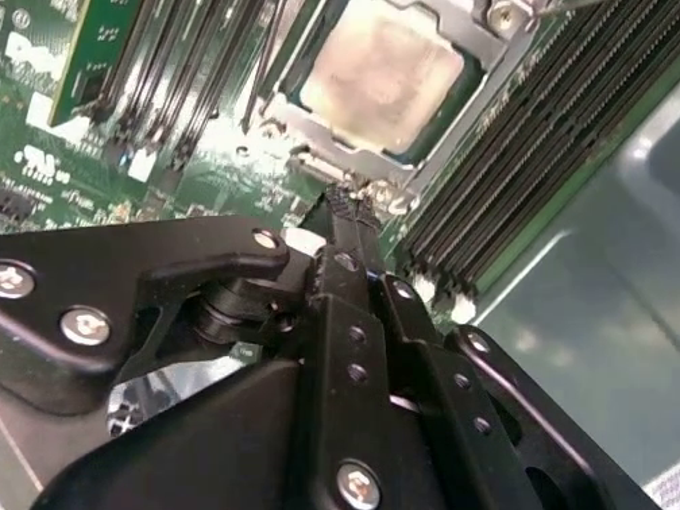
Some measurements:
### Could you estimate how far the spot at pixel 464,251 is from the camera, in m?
Somewhere near 0.219 m.

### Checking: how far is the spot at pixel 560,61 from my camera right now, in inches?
7.1 in or so.

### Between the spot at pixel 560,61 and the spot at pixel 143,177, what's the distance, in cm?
Straight line: 14.4 cm.

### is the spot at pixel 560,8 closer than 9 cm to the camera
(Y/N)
N

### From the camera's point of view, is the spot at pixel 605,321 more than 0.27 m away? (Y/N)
N

